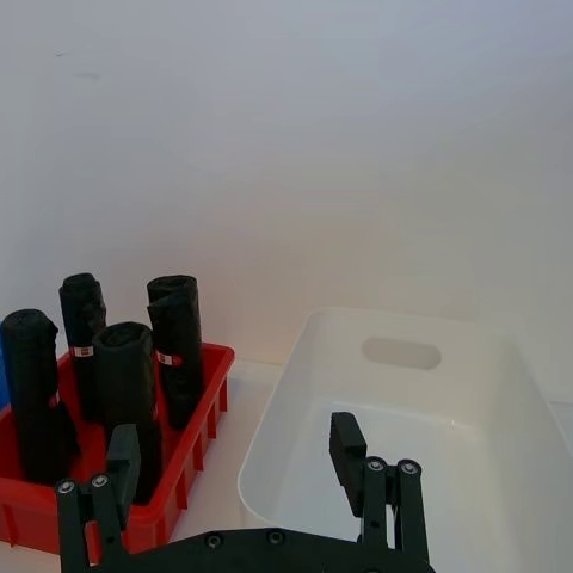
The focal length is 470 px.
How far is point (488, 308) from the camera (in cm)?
51.3
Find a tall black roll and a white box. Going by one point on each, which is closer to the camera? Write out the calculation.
Tall black roll: pixel (123, 345), depth ≈ 33.4 cm
White box: pixel (442, 393), depth ≈ 48.3 cm
Compare the depths: 33.4 < 48.3
Closer: tall black roll
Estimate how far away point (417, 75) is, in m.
0.448
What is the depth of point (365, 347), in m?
0.497
